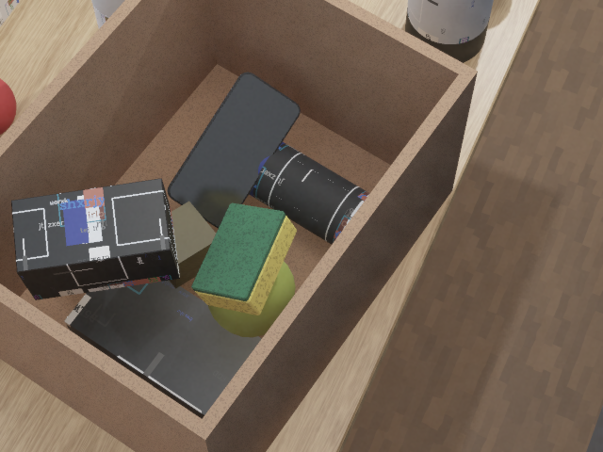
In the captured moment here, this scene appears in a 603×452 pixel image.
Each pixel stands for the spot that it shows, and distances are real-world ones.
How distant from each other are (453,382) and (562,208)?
1.177 ft

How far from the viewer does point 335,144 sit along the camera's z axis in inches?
52.71

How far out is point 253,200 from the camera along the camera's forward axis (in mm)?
1310

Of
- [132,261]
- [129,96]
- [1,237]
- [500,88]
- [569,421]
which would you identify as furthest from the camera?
[569,421]

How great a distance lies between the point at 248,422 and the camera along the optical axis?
1068mm

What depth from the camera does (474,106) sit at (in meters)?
1.36

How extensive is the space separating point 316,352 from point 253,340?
70 mm

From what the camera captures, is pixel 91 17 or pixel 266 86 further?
pixel 91 17

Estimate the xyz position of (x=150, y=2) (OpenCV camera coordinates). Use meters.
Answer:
(-0.137, -0.203, 1.174)

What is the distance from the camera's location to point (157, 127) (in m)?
1.34

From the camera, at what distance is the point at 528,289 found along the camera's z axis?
2059mm

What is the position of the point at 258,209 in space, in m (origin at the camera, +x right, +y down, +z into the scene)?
(-0.038, -0.014, 1.132)

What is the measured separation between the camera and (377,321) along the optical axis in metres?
1.25

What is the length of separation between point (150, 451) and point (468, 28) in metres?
0.54

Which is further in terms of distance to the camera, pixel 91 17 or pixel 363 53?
pixel 91 17

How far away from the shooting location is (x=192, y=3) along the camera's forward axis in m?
1.25

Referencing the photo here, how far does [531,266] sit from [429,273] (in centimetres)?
16.6

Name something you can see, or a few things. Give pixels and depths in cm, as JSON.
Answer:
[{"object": "phone", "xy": [234, 148], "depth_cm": 125.4}, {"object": "sponge", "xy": [244, 258], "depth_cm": 110.9}]
